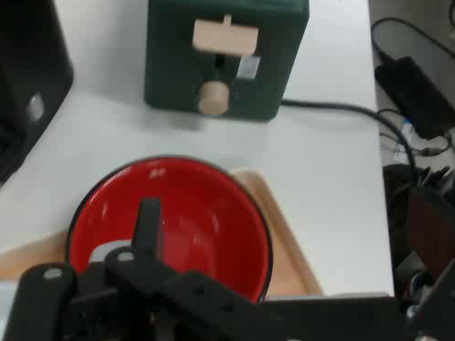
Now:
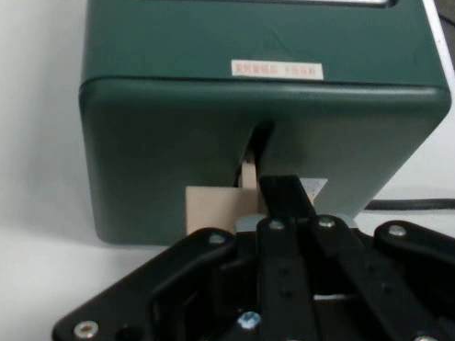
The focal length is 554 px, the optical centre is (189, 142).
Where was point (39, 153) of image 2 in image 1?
[115, 59]
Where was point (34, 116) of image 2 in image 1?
[113, 40]
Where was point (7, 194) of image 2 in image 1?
[97, 78]
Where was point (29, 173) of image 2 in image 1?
[109, 69]
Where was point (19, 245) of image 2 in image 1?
[102, 103]
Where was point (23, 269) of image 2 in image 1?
[103, 114]
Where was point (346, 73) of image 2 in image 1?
out of view
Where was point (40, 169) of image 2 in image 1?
[115, 67]
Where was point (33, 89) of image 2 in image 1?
[114, 26]
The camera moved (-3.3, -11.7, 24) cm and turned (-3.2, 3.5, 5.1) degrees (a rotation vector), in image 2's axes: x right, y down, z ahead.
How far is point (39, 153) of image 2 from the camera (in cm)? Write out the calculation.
In image 1: (115, 59)
Lens distortion: small
With the camera's turn undone = (115, 59) rotated by (3.2, -3.5, -5.1) degrees = (71, 35)
Disparity in y = 35 - 153 = -118 px
Pixels from centre = 35 - 142 = -107 px
Depth = (focal length * move down - pixels from centre * move ahead) / disparity = (554 * (-11.7) - (-107) * 24) / (-118) = (-6481.8 - (-2568)) / (-118) = -3913.8 / (-118) = 33.2 cm
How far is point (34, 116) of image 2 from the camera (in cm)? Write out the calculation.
In image 1: (113, 40)
Lens distortion: small
With the camera's turn undone = (113, 40) rotated by (3.2, -3.5, -5.1) degrees = (67, 15)
Disparity in y = 15 - 116 = -101 px
Pixels from centre = 15 - 142 = -127 px
Depth = (focal length * move down - pixels from centre * move ahead) / disparity = (554 * (-11.7) - (-127) * 24) / (-101) = (-6481.8 - (-3048)) / (-101) = -3433.8 / (-101) = 34.0 cm
